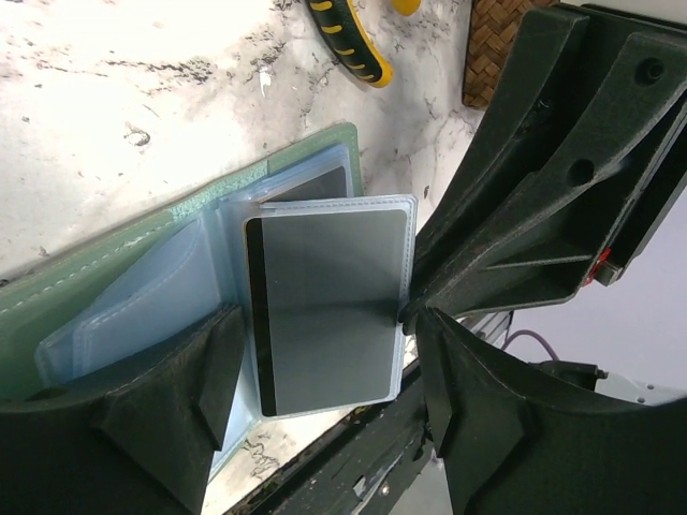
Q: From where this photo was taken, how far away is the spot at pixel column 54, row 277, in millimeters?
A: 98
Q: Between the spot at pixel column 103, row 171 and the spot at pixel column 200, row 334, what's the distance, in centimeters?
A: 5
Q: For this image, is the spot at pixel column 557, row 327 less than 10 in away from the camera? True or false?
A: False.
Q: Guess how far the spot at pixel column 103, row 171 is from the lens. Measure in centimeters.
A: 10
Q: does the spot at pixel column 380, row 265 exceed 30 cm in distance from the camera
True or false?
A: False.
